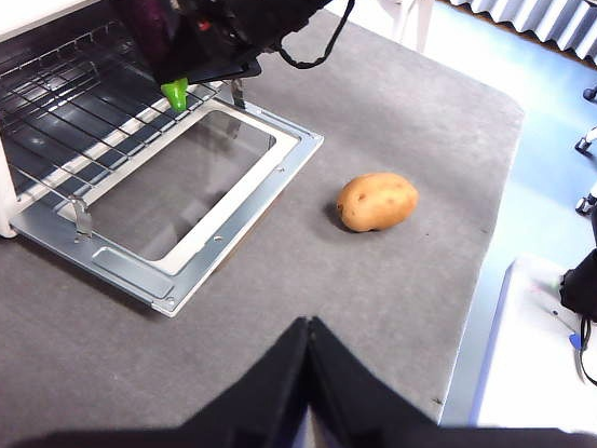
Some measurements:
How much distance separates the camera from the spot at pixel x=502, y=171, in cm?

69.2 centimeters

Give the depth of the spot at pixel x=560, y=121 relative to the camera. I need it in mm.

2476 millimeters

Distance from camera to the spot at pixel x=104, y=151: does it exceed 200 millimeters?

yes

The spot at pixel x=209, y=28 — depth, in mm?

413 millimeters

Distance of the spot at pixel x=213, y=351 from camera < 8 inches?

no

